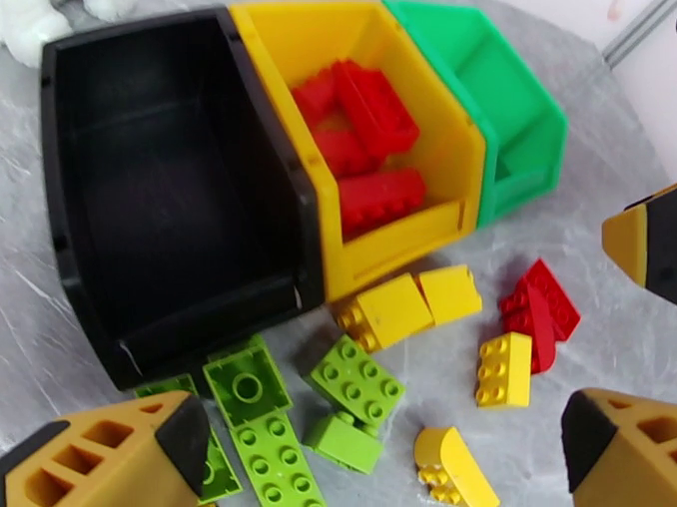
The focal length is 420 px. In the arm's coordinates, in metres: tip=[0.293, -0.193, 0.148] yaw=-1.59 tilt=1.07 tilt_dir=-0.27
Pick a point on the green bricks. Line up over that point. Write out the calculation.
Green bricks: pixel (354, 379)
Going straight down, the gripper lands at: (285, 422)
Error right in the image ~ 0.036 m
Error up in the image ~ 0.028 m
Image right, in the arm's axes = (cos(yaw), sin(yaw)) = (cos(-1.59), sin(-1.59)) = (-0.019, -1.000)
Image up, in the arm's axes = (-sin(yaw), cos(yaw)) = (1.000, -0.019)
Move = error right * image right + error up * image up = 0.036 * (-0.019, -1.000) + 0.028 * (1.000, -0.019) = (0.027, -0.037) m
Target = tip + move = (0.293, -0.193) + (0.027, -0.037) = (0.320, -0.230) m
Length of the move = sqrt(0.027**2 + (-0.037)**2) = 0.046 m
Lined up to begin with (within 0.02 m)? 0.046 >= 0.02, so no
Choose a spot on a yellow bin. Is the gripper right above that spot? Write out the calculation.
Yellow bin: pixel (300, 41)
Going straight down, the gripper lands at: (285, 422)
Error right in the image ~ -0.028 m (measured in the arm's xy plane; from this camera angle, the point appears right of the landing spot)
Error up in the image ~ 0.238 m
Image right, in the arm's axes = (cos(yaw), sin(yaw)) = (cos(-1.59), sin(-1.59)) = (-0.019, -1.000)
Image up, in the arm's axes = (-sin(yaw), cos(yaw)) = (1.000, -0.019)
Move = error right * image right + error up * image up = -0.028 * (-0.019, -1.000) + 0.238 * (1.000, -0.019) = (0.239, 0.023) m
Target = tip + move = (0.293, -0.193) + (0.239, 0.023) = (0.532, -0.170) m
Length of the move = sqrt(0.239**2 + 0.023**2) = 0.240 m
Lined up (within 0.02 m)? 0.240 >= 0.02, so no
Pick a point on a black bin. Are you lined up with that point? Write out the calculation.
Black bin: pixel (171, 179)
Going straight down, the gripper lands at: (285, 422)
Error right in the image ~ -0.085 m
Error up in the image ~ 0.133 m
Image right, in the arm's axes = (cos(yaw), sin(yaw)) = (cos(-1.59), sin(-1.59)) = (-0.019, -1.000)
Image up, in the arm's axes = (-sin(yaw), cos(yaw)) = (1.000, -0.019)
Move = error right * image right + error up * image up = -0.085 * (-0.019, -1.000) + 0.133 * (1.000, -0.019) = (0.135, 0.082) m
Target = tip + move = (0.293, -0.193) + (0.135, 0.082) = (0.428, -0.111) m
Length of the move = sqrt(0.135**2 + 0.082**2) = 0.158 m
Lined up (within 0.02 m)? 0.158 >= 0.02, so no
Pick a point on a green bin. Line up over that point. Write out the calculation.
Green bin: pixel (499, 90)
Going straight down, the gripper lands at: (285, 422)
Error right in the image ~ 0.156 m
Error up in the image ~ 0.277 m
Image right, in the arm's axes = (cos(yaw), sin(yaw)) = (cos(-1.59), sin(-1.59)) = (-0.019, -1.000)
Image up, in the arm's axes = (-sin(yaw), cos(yaw)) = (1.000, -0.019)
Move = error right * image right + error up * image up = 0.156 * (-0.019, -1.000) + 0.277 * (1.000, -0.019) = (0.274, -0.161) m
Target = tip + move = (0.293, -0.193) + (0.274, -0.161) = (0.567, -0.354) m
Length of the move = sqrt(0.274**2 + (-0.161)**2) = 0.318 m
Lined up to begin with (within 0.02 m)? 0.318 >= 0.02, so no
